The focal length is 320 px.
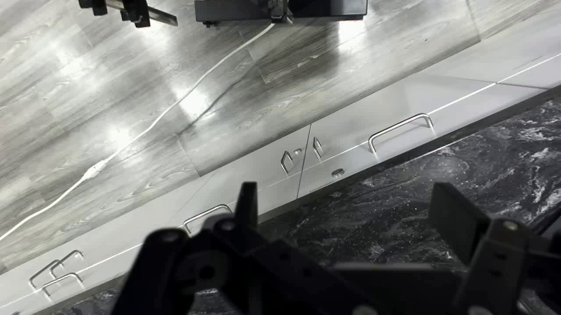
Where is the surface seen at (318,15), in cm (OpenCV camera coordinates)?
(11.3, -46.3, 103.7)

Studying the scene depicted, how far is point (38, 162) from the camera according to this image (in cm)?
145.1

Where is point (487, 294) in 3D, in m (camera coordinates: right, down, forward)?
(0.047, 0.031, 0.074)

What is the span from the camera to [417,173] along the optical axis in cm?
43.3

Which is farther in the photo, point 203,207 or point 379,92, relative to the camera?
point 379,92

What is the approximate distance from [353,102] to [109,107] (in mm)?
1001

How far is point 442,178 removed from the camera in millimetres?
431

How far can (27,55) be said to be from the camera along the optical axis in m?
1.32

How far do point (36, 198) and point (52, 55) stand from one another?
670mm

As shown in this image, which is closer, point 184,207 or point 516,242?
point 516,242

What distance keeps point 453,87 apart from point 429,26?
23.46 inches

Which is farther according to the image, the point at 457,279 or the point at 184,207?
the point at 184,207

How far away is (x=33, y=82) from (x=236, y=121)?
876mm

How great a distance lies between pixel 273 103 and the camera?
4.149 feet

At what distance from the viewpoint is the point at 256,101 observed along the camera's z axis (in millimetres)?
1269

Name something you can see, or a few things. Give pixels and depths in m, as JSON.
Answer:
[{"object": "counter", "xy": [394, 175], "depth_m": 0.437}]

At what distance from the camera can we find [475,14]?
1.13 meters

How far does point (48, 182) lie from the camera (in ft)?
4.83
